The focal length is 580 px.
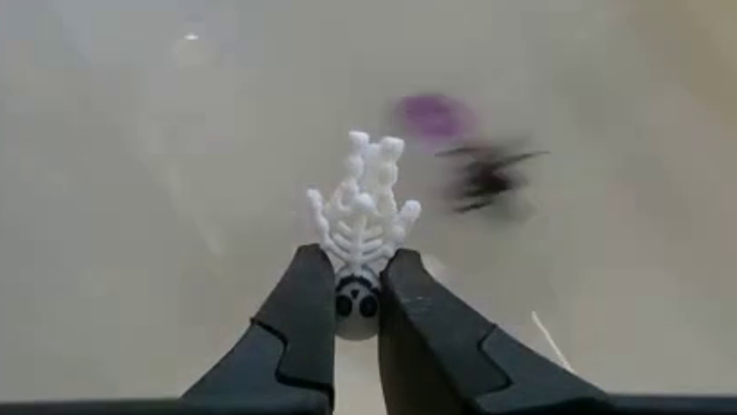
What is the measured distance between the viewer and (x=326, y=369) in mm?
66

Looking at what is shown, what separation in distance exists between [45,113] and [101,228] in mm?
47

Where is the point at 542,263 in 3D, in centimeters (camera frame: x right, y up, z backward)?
(5.8, -1.9, -20.3)

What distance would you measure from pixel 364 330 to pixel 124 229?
0.13 meters

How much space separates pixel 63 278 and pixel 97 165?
4.2 cm

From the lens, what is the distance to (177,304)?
20.0 centimetres

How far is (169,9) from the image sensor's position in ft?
0.66

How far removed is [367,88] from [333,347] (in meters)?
0.14

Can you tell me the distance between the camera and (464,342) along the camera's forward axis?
0.07 meters

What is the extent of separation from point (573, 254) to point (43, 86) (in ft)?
0.64

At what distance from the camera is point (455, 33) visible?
8.03 inches

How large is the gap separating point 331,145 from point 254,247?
44 millimetres

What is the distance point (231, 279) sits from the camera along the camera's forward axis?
0.658 feet

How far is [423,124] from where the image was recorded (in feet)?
0.67

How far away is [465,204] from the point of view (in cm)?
20.2

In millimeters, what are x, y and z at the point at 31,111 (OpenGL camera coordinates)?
(-123, 35, -200)

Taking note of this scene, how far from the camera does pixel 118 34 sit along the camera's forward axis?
0.20m

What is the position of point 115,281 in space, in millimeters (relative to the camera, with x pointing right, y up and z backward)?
(-90, -26, -200)
